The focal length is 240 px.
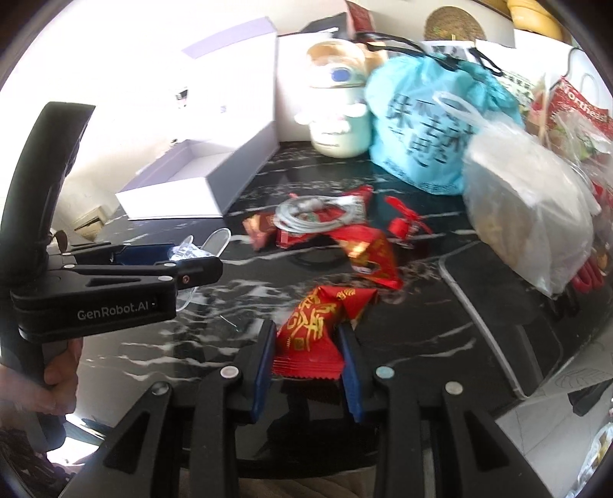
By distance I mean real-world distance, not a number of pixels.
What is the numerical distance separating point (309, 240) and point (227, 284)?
0.089 meters

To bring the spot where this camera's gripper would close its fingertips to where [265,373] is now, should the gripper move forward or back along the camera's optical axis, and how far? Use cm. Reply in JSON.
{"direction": "back", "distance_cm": 4.9}

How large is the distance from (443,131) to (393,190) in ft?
0.338

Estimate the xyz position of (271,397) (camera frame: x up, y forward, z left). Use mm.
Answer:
(-88, 139, 22)

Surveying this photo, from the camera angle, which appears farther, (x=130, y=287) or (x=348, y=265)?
(x=348, y=265)

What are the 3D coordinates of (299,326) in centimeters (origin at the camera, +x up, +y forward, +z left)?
(-3.0, 11.2, 0.3)

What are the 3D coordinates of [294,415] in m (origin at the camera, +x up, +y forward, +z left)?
(-0.096, 0.128, 0.007)

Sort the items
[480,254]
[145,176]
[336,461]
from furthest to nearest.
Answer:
[145,176], [480,254], [336,461]

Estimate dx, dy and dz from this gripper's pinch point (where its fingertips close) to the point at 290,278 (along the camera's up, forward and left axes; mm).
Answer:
(25, 73, 13)

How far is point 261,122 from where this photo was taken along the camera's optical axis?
1.241 feet

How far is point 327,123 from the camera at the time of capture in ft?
0.911

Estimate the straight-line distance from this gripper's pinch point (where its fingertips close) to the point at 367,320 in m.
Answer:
0.059

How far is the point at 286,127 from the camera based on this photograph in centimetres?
39.6

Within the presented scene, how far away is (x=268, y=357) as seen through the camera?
0.088 meters

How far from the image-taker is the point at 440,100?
0.160 metres

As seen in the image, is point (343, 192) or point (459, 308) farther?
point (343, 192)

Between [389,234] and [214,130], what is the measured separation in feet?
1.357

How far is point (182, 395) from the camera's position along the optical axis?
2.45 inches

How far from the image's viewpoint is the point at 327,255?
21.4cm

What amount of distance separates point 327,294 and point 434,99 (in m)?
0.216

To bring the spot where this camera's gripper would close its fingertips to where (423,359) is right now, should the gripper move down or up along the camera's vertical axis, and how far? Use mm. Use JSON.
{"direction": "down", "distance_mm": 29}

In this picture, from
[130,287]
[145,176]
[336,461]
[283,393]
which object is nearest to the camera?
[130,287]

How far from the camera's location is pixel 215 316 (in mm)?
186

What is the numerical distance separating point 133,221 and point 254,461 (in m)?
0.411

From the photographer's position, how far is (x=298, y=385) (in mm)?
142

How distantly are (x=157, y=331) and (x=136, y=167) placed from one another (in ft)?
2.602

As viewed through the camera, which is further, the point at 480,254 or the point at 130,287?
the point at 480,254
